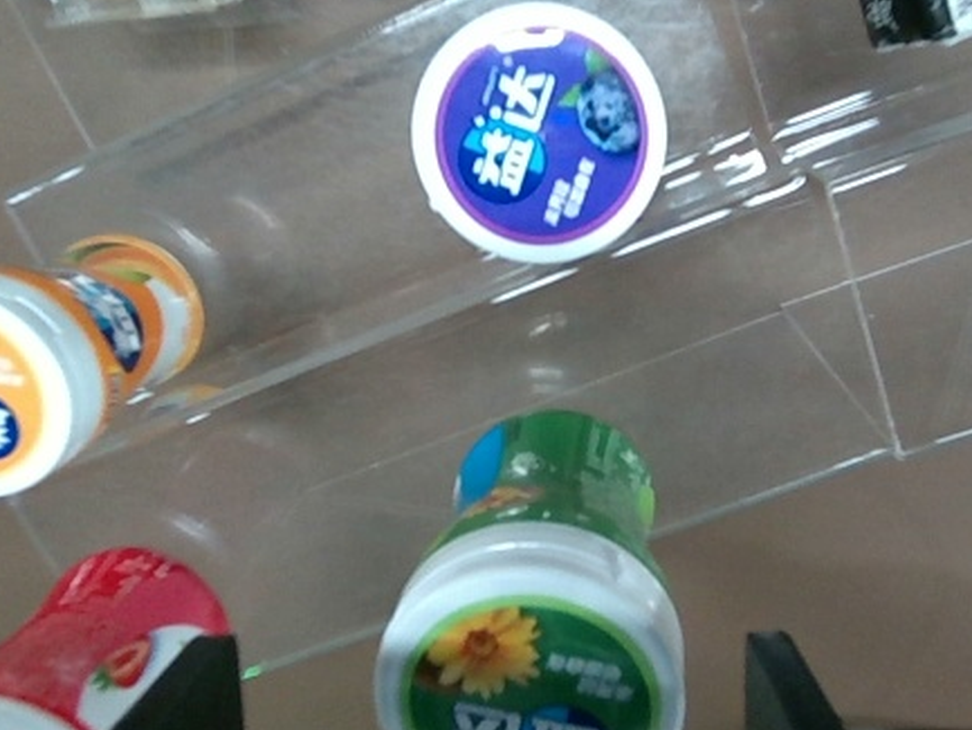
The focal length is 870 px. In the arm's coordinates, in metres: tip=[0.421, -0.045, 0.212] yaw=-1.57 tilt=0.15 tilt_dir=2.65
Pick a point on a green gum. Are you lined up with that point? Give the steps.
Green gum: pixel (533, 672)
Spot straight below the gripper: (501, 642)
Gap right in the image ≈ 0.006 m
Gap up in the image ≈ -0.002 m
Image right, in the arm's axes = (cos(yaw), sin(yaw)) = (cos(-1.57), sin(-1.57)) = (0.001, -1.000)
Image up, in the arm's axes = (-sin(yaw), cos(yaw)) = (1.000, 0.001)
Move = gap right × image right + gap up × image up = 0.006 × (0.001, -1.000) + (-0.002) × (1.000, 0.001) = (-0.002, -0.006) m
Target = tip + move = (0.421, -0.045) + (-0.002, -0.006) = (0.419, -0.051) m
Length of the move = √((-0.002)² + (-0.006)²) = 0.006 m
Lined up (within 0.02 m)? 0.006 < 0.02, so yes
